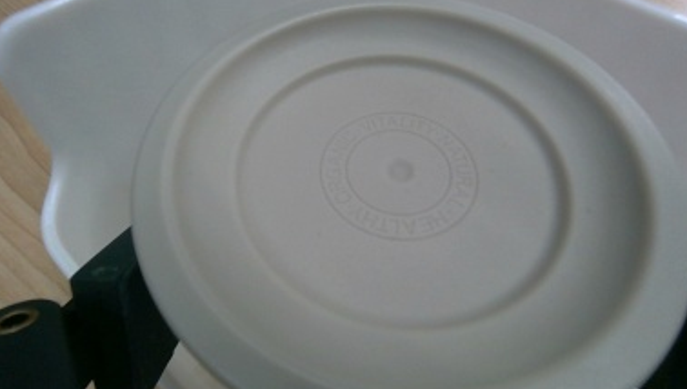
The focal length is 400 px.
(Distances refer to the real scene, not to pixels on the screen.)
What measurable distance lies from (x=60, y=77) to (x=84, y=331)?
68 mm

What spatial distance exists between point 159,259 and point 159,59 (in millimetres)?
82

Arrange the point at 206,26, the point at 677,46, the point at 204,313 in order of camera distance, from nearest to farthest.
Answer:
1. the point at 204,313
2. the point at 677,46
3. the point at 206,26

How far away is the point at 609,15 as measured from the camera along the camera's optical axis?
0.11 metres

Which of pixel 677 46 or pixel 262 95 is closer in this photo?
pixel 262 95

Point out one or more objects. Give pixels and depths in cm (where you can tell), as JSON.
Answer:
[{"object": "round white lid", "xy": [411, 197]}, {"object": "white plastic tub", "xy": [66, 108], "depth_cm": 10.3}]

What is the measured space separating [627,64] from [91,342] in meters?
0.15

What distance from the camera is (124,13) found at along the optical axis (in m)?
0.10

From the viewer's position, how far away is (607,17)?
0.360ft

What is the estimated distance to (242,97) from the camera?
0.269 ft

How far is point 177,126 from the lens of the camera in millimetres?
74

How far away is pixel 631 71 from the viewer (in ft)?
0.37

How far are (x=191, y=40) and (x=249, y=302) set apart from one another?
9.8 cm

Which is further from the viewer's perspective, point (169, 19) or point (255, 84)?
point (169, 19)

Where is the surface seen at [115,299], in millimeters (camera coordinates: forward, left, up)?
(64, 37, -17)

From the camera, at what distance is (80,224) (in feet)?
0.37

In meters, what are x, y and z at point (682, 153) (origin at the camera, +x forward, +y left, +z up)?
(0.119, -0.103, 0.012)

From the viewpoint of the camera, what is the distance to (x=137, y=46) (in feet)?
0.37
